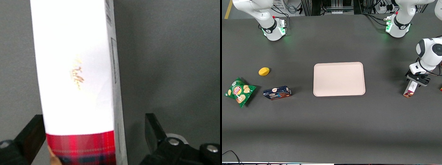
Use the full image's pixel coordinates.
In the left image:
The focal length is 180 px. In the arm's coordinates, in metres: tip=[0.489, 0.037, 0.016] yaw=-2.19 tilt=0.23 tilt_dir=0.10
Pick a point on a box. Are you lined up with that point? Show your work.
Box: at (75, 68)
Going straight down, the gripper lands at: (93, 115)
Gap right in the picture ≈ 0.009 m (measured parallel to the ground, though from here the point appears left of the landing spot)
Gap up in the picture ≈ 0.047 m
Picture right, in the arm's axes = (cos(yaw), sin(yaw)) = (cos(-2.19), sin(-2.19)) = (-0.580, -0.814)
Picture up, in the arm's axes = (-sin(yaw), cos(yaw)) = (0.814, -0.580)
Move = gap right * picture right + gap up * picture up = 0.009 * (-0.580, -0.814) + 0.047 * (0.814, -0.580) = (0.033, -0.035) m
Goal = tip + move = (0.489, 0.037) + (0.033, -0.035) = (0.522, 0.002) m
Distance to move = sqrt(0.033^2 + (-0.035)^2) = 0.048 m
Lined up (within 0.02 m)? 0.048 >= 0.02, so no
